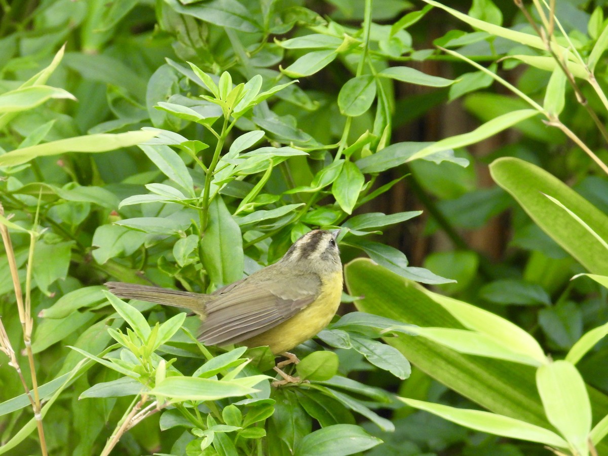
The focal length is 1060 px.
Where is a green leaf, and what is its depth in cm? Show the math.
Pixel: (443, 359)
Edge pixels: (346, 266), (548, 425)
Span in the image = sqrt((548 - 346)**2 + (425 - 266)**2) = 257 px
Actual span ~ 12.2 cm
Depth = focal length * actual span / span in the image = 1060 * 12.2 / 257 = 50.3 cm
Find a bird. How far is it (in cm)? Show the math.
Pixel: (264, 299)
Edge pixels: (116, 295), (340, 285)
Span in the image = sqrt((340 - 116)**2 + (295 - 285)**2) = 224 px
Actual span ~ 10.1 cm
Depth = focal length * actual span / span in the image = 1060 * 10.1 / 224 = 47.8 cm
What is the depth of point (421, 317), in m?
0.51
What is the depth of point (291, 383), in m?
0.43
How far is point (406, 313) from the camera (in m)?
0.50
